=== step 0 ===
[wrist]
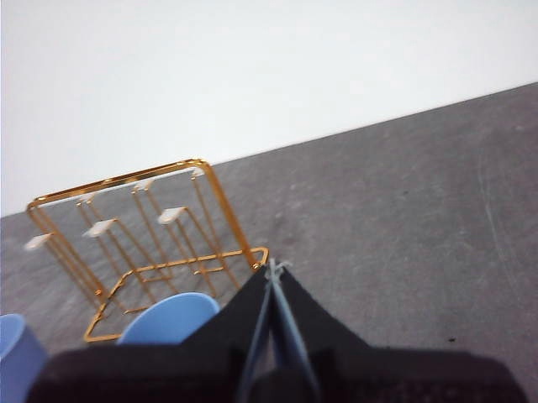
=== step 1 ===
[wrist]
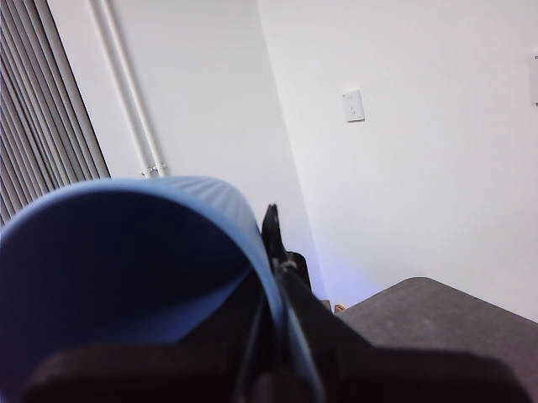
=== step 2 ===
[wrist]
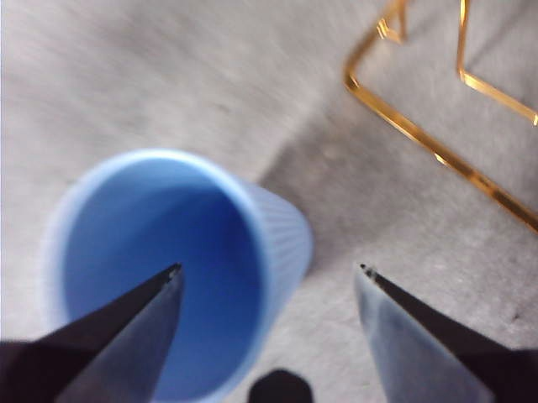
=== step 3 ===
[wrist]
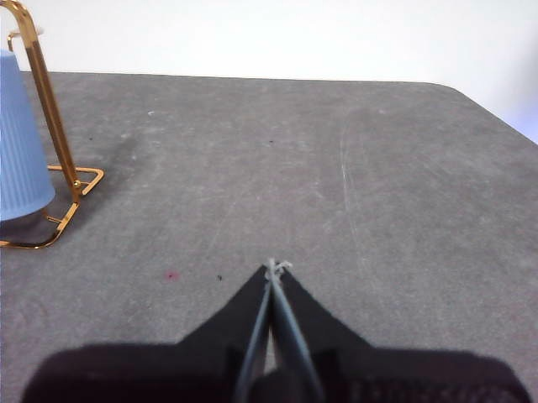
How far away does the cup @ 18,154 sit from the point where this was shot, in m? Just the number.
0.264
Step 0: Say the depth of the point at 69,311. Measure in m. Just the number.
0.535
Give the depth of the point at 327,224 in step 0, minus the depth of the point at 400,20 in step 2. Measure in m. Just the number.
0.318
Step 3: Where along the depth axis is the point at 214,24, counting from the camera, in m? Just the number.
0.673
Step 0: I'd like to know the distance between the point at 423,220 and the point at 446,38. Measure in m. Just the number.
0.397
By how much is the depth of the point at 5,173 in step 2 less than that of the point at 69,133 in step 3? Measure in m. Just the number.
0.193
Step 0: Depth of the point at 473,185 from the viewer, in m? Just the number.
0.489
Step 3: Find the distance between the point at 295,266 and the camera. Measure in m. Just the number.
0.302
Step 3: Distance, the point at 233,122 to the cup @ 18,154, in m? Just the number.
0.310
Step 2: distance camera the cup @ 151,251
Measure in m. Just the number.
0.174
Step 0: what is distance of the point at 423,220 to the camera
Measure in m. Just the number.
0.461
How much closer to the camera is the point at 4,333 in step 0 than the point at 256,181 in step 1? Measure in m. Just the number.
1.082
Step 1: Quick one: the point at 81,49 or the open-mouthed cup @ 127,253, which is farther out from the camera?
point at 81,49
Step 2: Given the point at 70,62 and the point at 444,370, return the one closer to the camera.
point at 444,370
